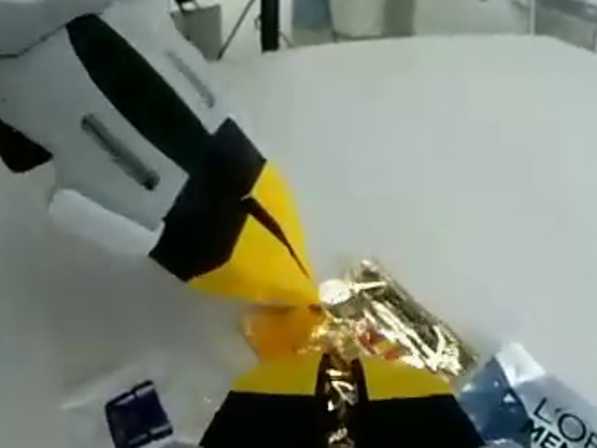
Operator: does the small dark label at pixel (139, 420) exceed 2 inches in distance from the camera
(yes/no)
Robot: yes
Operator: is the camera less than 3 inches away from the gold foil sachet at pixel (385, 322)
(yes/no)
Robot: no
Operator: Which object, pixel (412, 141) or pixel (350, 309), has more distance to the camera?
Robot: pixel (412, 141)
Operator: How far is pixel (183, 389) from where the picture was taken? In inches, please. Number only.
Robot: 4.8
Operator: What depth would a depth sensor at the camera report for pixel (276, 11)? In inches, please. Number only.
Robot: 22.8
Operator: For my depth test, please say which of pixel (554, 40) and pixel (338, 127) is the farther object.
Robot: pixel (554, 40)
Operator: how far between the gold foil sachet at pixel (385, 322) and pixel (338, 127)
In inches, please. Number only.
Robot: 6.6
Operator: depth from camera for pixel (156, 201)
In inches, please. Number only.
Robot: 3.8
